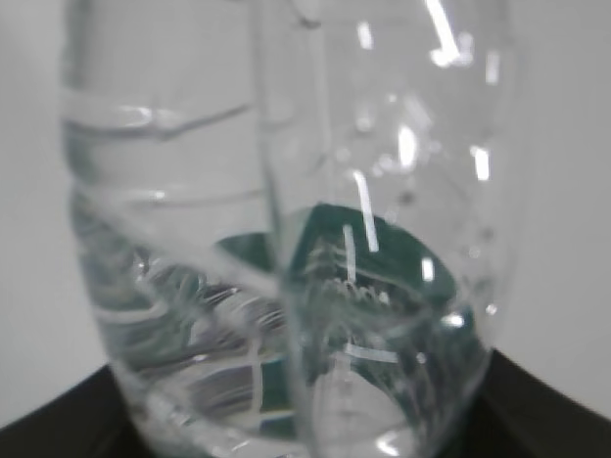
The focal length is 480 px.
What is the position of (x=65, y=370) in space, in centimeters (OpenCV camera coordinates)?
(-14.0, 8.2, 28.6)

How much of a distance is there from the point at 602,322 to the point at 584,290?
18 millimetres

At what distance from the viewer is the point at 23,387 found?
0.251 meters

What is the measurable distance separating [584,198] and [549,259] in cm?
3.8

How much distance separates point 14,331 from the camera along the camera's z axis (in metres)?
0.247

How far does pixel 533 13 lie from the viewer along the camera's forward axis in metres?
0.274

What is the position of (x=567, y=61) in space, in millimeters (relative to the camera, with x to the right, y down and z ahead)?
(145, -93, 264)

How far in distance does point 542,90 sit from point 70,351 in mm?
315

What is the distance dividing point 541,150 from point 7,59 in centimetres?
29.6

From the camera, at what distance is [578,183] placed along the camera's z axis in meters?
0.259

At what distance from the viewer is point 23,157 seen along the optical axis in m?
0.261

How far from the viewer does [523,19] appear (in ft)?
0.912

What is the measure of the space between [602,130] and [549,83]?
0.131 ft

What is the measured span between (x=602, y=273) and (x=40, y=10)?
350 mm

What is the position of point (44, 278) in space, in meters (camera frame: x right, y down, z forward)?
(-0.145, 0.027, 0.272)

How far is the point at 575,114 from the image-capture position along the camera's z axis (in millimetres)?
261

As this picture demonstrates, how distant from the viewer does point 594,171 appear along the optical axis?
25.4 cm

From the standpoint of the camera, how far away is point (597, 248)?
25.3 centimetres
